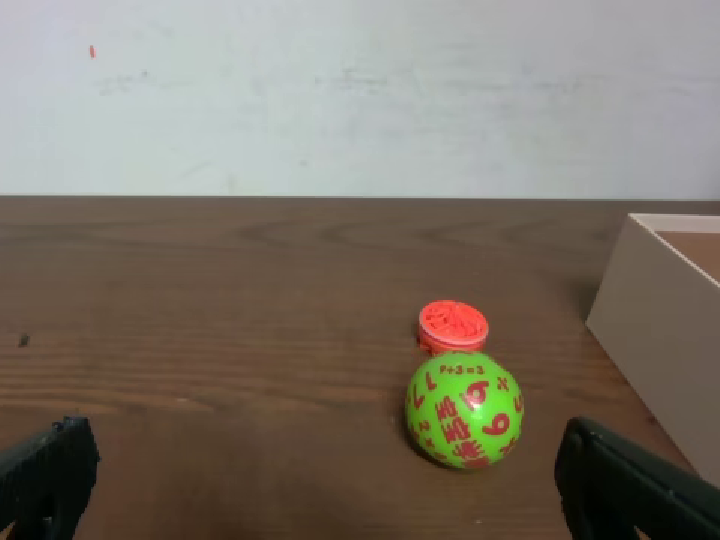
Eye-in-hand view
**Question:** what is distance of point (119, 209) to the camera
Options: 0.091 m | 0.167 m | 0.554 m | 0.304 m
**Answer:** 0.554 m

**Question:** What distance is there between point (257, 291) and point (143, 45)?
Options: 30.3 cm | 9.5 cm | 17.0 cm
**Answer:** 30.3 cm

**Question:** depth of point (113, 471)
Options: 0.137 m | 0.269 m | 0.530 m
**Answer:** 0.269 m

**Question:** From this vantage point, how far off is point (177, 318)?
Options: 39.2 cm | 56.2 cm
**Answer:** 39.2 cm

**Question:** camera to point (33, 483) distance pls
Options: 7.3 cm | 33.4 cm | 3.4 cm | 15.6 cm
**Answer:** 7.3 cm

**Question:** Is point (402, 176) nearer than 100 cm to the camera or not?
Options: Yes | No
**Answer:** Yes

